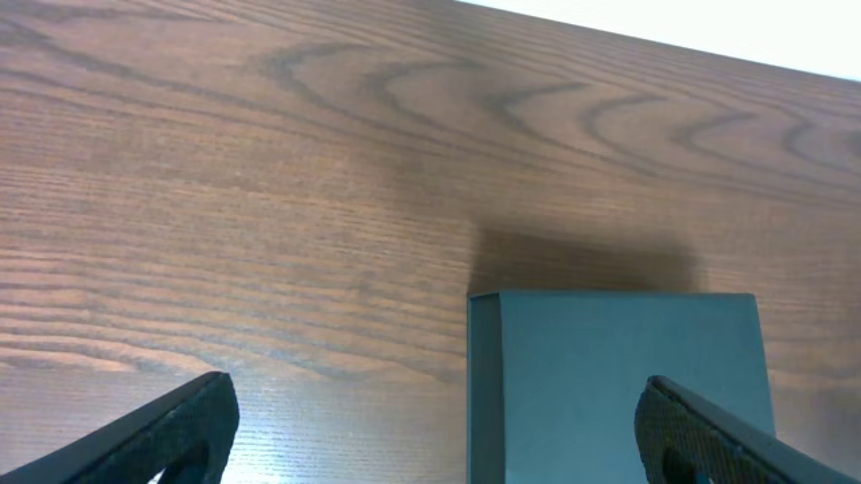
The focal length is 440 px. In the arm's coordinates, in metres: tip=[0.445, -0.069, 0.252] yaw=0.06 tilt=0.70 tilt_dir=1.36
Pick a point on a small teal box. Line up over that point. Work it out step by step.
Small teal box: at (569, 348)
Spot straight below the gripper: (359, 351)
Gap right in the picture ≈ 0.131 m
Gap up in the picture ≈ 0.004 m
Picture right, in the arm's axes = (cos(yaw), sin(yaw)) = (cos(0.06), sin(0.06)) = (0.998, 0.060)
Picture up, in the arm's axes = (-sin(yaw), cos(yaw)) = (-0.060, 0.998)
Move = gap right * picture right + gap up * picture up = 0.131 * (0.998, 0.060) + 0.004 * (-0.060, 0.998) = (0.130, 0.012) m
New position = tip + move = (0.445, -0.069) + (0.130, 0.012) = (0.575, -0.057) m
Distance to move = sqrt(0.130^2 + 0.012^2) = 0.131 m
Lined up before the move (within 0.02 m)? 0.131 >= 0.02, so no
